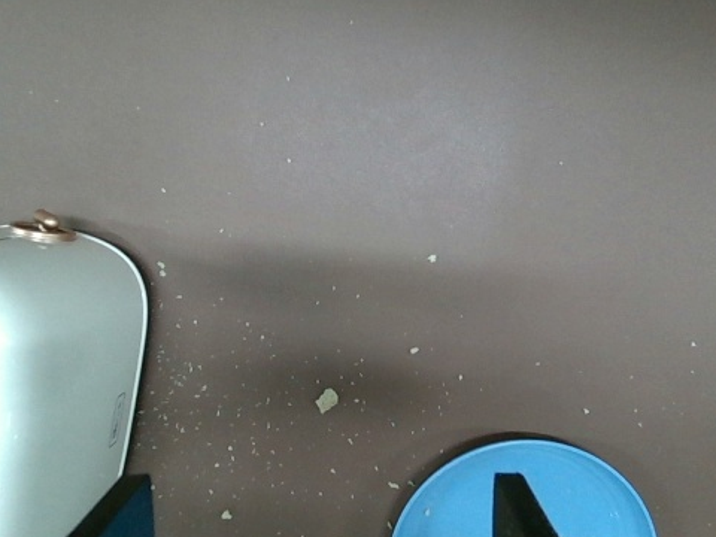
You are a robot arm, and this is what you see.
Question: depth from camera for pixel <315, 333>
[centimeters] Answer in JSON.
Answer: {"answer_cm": 42.8}

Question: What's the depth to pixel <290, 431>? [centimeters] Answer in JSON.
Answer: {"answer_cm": 43.7}

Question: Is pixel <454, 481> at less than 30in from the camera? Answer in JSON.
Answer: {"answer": true}

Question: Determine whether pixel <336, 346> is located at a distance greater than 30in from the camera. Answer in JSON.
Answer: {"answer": false}

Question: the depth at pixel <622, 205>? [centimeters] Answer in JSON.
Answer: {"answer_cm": 41.1}

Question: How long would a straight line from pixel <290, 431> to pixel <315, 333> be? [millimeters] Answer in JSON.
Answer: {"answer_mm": 79}

